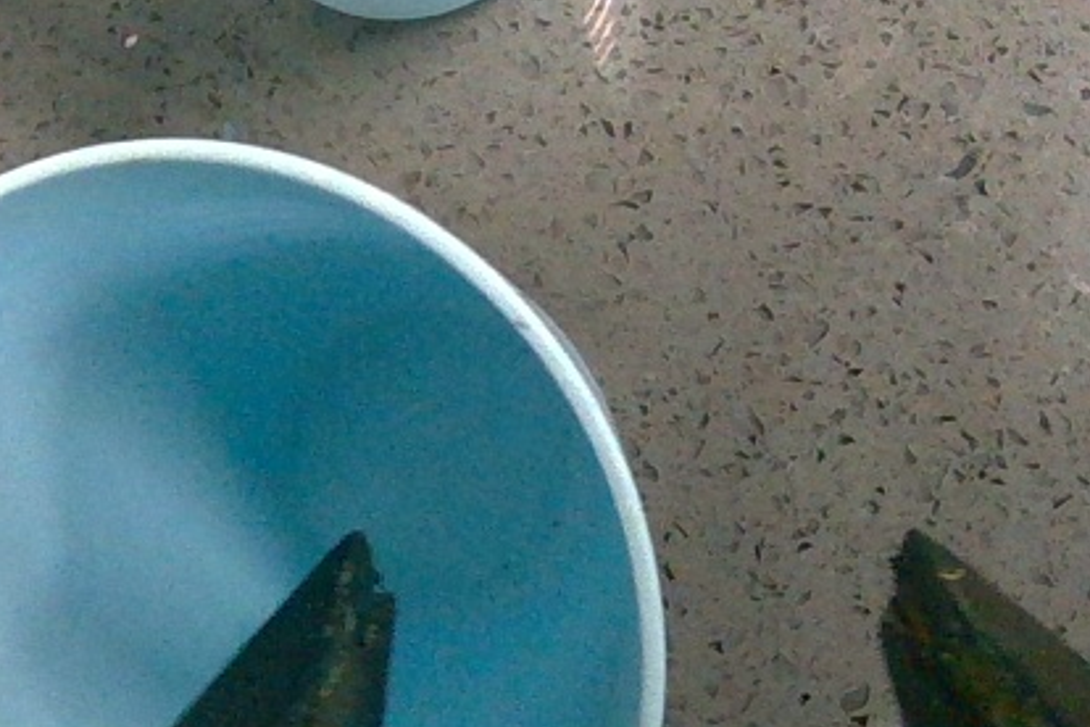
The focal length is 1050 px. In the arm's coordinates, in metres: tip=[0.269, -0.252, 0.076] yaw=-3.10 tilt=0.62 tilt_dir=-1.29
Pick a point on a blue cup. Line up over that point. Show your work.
Blue cup: at (90, 417)
Where the gripper would land: (612, 547)
Offset right in the image ≈ -0.068 m
Offset up in the image ≈ 0.010 m
Image right, in the arm's axes = (cos(yaw), sin(yaw)) = (cos(-3.10), sin(-3.10)) = (-0.999, -0.042)
Image up, in the arm's axes = (-sin(yaw), cos(yaw)) = (0.042, -0.999)
Move = offset right × image right + offset up × image up = -0.068 × (-0.999, -0.042) + 0.010 × (0.042, -0.999) = (0.068, -0.007) m
New position = tip + move = (0.269, -0.252) + (0.068, -0.007) = (0.337, -0.259) m
Length of the move = √(0.068² + (-0.007)²) = 0.068 m
Already lined up (within 0.02 m)? 0.068 ≥ 0.02, so no
